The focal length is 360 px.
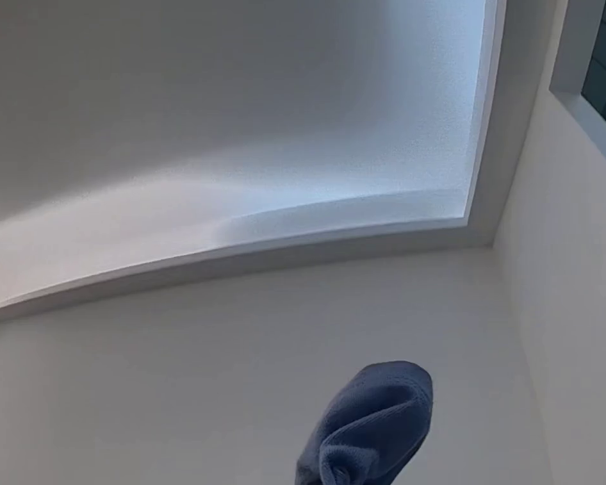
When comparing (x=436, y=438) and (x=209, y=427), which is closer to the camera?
(x=436, y=438)

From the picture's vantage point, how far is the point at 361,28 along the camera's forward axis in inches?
45.99

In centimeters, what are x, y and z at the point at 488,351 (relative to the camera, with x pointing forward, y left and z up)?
(124.9, -72.7, -40.4)

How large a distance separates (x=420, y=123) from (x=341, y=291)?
812 mm

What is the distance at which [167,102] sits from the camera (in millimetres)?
1403

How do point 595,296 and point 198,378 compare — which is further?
point 198,378

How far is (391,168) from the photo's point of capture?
1675 millimetres

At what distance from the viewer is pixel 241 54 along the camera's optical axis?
1258 mm

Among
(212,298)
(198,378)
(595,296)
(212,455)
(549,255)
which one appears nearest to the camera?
(595,296)

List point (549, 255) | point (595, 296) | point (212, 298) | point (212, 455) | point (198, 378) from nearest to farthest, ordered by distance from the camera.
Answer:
point (595, 296) < point (549, 255) < point (212, 455) < point (198, 378) < point (212, 298)

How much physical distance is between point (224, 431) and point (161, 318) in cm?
67.8

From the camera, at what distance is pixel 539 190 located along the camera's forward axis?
105.3 cm

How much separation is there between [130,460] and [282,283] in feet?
3.44

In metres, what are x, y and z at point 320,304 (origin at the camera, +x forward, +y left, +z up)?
(1.551, -0.075, -0.264)

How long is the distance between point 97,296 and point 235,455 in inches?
48.79

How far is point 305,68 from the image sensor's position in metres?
1.31

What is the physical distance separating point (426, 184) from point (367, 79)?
2.110ft

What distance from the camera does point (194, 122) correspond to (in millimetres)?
1487

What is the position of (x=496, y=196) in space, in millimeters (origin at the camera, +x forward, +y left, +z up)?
(1332, -762, 217)

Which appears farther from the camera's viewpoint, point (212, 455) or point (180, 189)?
point (180, 189)

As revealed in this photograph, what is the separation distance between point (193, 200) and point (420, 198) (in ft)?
3.69

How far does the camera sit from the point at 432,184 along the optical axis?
67.97 inches

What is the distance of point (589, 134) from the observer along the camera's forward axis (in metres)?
0.73
